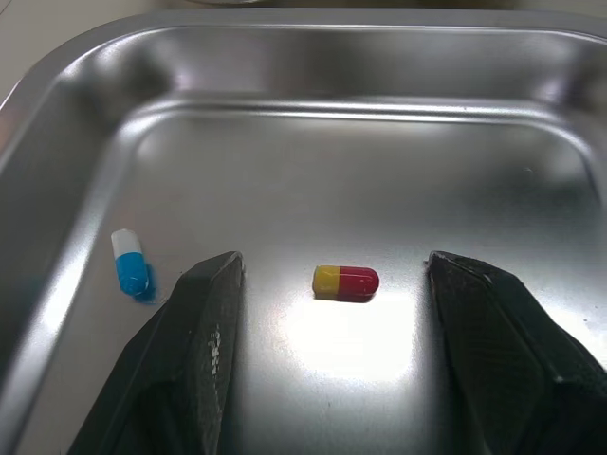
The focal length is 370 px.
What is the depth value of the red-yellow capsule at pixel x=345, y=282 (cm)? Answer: 9.6
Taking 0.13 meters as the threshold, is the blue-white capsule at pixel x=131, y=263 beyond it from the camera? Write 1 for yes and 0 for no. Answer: 0
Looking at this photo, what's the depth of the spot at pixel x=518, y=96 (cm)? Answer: 13.0
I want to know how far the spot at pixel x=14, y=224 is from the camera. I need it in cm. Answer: 9.6
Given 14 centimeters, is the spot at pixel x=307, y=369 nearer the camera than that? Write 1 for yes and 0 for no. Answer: 1
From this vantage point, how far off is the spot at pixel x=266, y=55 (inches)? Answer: 5.1
